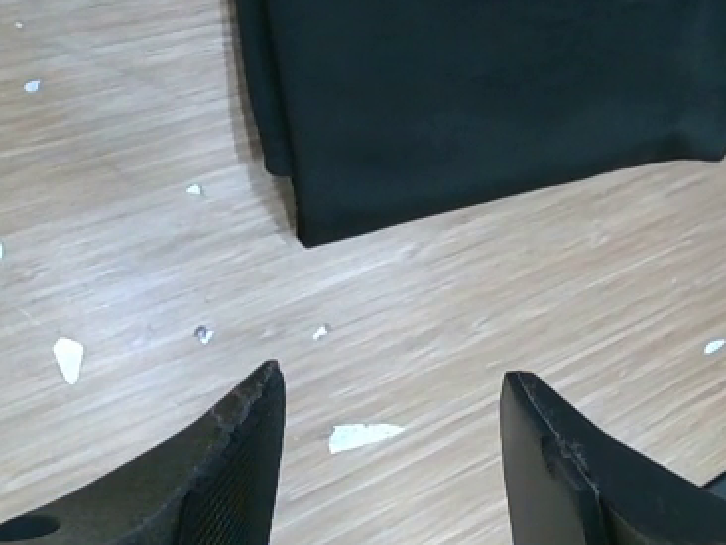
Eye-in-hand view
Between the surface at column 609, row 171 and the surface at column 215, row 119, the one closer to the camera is the surface at column 215, row 119.
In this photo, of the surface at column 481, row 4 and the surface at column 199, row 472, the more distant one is the surface at column 481, row 4.
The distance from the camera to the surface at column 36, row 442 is 27.3 cm.
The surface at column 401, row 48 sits 28.2 cm from the camera.
